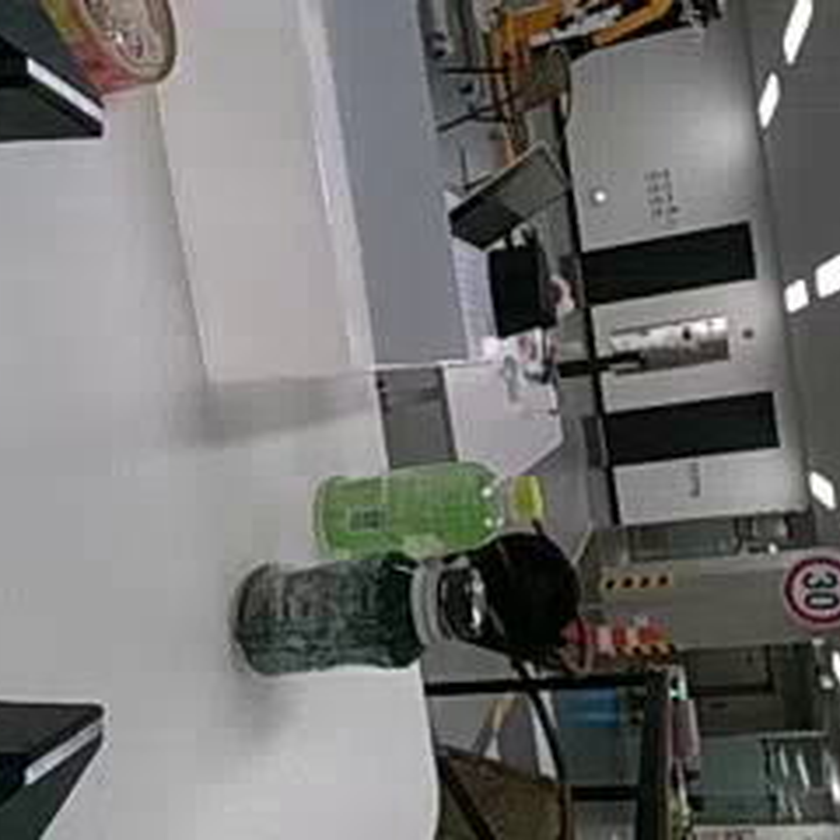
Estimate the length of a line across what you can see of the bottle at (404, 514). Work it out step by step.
Real span ≈ 15.9 cm
Edge pixels: (315, 526), (541, 497)
Apparent span = √((541 - 315)² + (526 - 497)²) = 228 px
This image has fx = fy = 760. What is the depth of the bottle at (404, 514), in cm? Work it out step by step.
Depth = focal length · real span / apparent span = 760 · 15.9 / 228 = 53.0 cm
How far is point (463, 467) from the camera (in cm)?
52.8
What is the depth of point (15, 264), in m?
0.308
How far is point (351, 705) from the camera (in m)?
0.546
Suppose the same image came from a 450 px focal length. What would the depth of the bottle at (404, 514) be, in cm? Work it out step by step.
Depth = focal length · real span / apparent span = 450 · 15.9 / 228 = 31.4 cm
